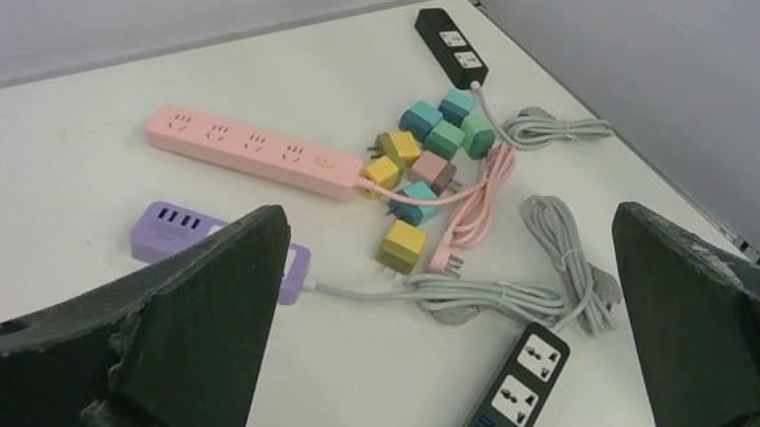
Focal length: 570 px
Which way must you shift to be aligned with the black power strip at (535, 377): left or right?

It's right for the black power strip at (535, 377).

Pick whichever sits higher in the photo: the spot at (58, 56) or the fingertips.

In the photo, the spot at (58, 56) appears higher than the fingertips.

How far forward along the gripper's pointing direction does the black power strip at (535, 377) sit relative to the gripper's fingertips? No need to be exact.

The black power strip at (535, 377) is 8cm ahead.

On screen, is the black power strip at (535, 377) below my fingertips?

Yes.

